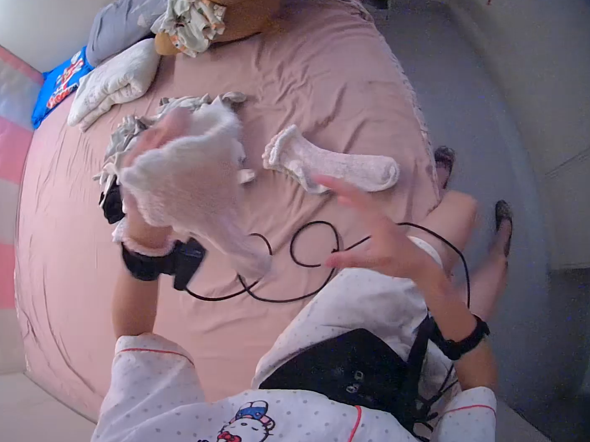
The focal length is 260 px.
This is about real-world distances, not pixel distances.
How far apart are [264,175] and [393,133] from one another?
31.8cm

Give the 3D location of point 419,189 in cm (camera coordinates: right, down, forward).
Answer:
(27.0, -6.7, 50.7)

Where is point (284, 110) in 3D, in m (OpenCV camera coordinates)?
(-0.022, -0.271, 0.592)

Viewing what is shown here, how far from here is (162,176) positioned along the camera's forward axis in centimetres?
14.6

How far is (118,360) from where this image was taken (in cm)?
22.7

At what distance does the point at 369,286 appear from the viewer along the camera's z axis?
400 millimetres

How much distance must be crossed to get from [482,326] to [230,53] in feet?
2.846

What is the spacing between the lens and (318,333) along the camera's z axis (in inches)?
14.94

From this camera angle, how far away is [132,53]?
620 millimetres

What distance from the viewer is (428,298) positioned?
27.7 centimetres

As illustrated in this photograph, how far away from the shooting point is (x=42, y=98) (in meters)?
0.760

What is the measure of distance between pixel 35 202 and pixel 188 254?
108.3 centimetres

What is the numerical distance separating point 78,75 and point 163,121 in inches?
48.05

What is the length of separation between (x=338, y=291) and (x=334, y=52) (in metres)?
0.610

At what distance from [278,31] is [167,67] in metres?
0.395

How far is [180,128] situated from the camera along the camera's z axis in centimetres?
16.0

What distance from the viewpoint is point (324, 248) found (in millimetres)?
515

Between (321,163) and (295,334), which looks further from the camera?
(321,163)

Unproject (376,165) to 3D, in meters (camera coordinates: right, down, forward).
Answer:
(0.169, -0.112, 0.500)
